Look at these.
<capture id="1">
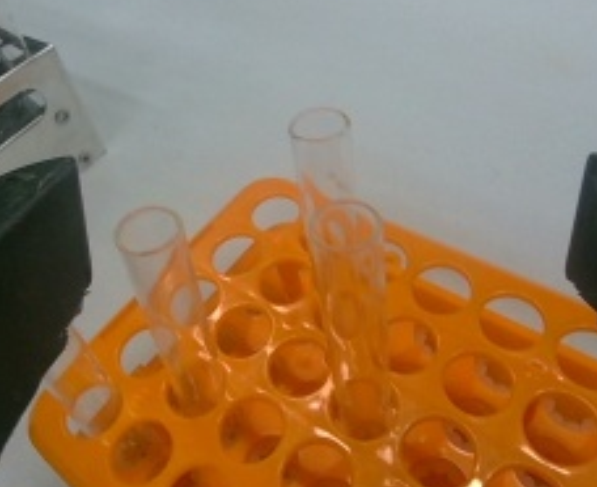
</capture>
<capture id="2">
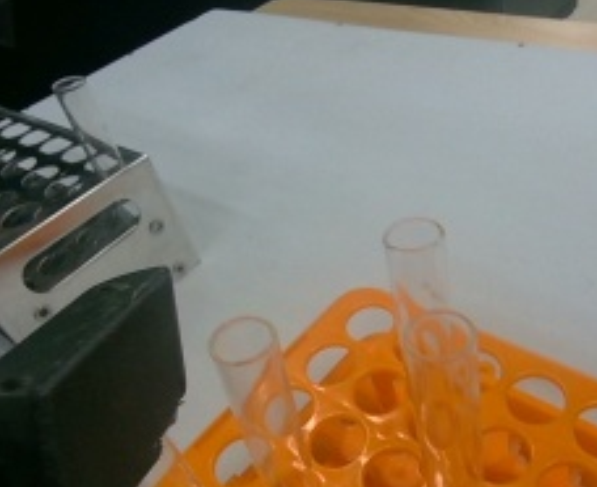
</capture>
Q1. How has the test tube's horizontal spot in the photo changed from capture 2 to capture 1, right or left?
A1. left

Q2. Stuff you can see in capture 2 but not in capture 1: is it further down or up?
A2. up

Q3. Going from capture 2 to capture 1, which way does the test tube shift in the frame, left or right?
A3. left

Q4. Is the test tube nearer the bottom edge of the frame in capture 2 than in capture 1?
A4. yes

